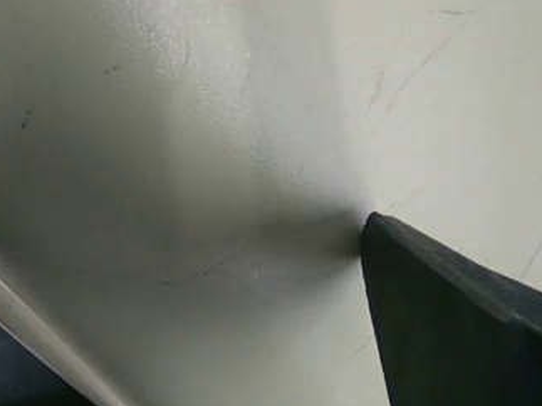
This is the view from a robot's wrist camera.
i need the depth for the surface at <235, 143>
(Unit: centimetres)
Maybe 14.4 centimetres.
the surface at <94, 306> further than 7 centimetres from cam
yes
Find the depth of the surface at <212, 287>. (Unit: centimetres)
Its depth is about 15.8 centimetres.
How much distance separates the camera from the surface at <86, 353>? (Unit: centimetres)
The surface at <86, 353> sits about 15.4 centimetres away.
